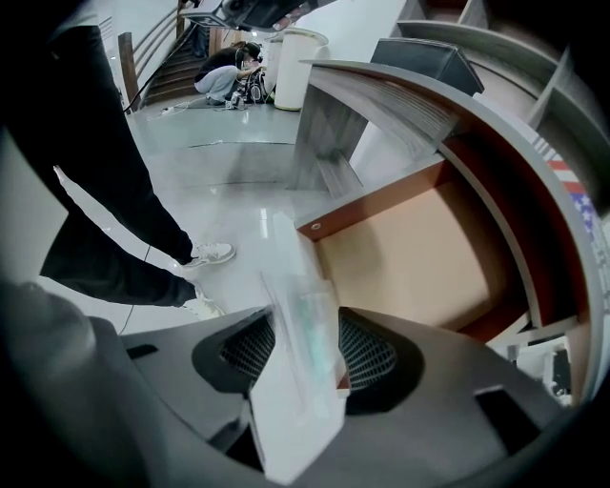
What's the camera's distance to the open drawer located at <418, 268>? about 0.145 m
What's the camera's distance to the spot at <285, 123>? about 0.876 m
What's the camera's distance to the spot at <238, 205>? about 0.757 m
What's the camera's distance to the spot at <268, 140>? about 0.698 m
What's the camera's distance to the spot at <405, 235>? about 0.161 m
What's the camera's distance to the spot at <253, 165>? about 0.766 m
